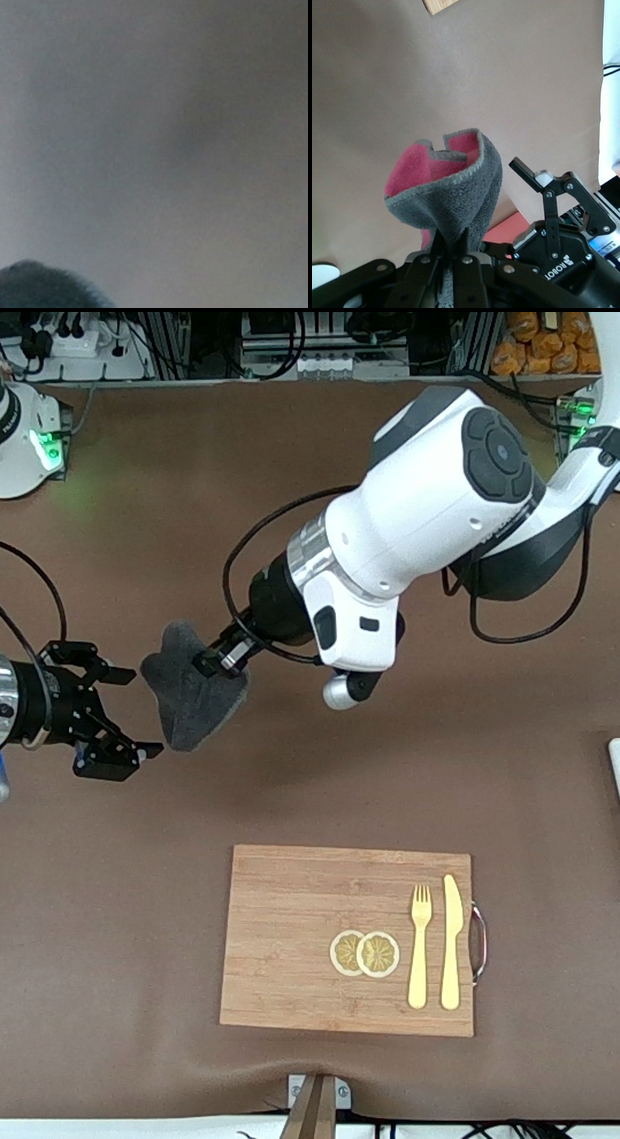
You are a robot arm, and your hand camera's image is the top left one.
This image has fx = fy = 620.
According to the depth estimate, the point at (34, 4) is 40 cm from the camera.
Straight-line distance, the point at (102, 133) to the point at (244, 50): 12 cm.
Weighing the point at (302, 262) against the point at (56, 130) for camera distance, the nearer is the point at (56, 130).
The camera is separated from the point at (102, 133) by 48 cm.
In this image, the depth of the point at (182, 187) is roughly 52 cm.
